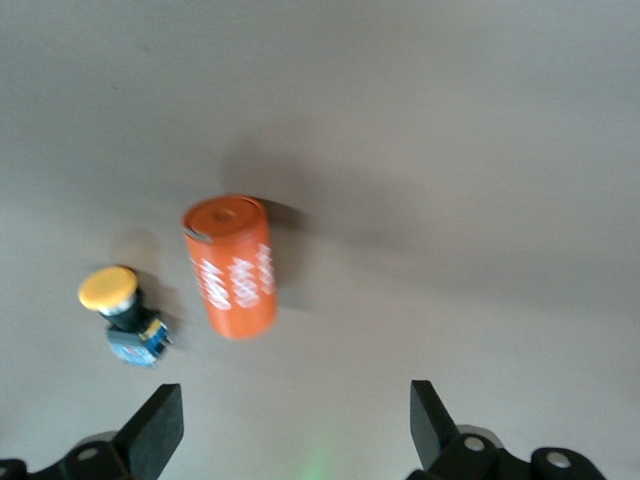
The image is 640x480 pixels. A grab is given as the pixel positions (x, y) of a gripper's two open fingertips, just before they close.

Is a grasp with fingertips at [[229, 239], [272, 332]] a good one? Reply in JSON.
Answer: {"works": false, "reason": "finger_hits_object"}

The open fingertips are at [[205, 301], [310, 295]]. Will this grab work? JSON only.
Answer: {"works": true}

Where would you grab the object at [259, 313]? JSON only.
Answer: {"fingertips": [[183, 247], [312, 278]]}

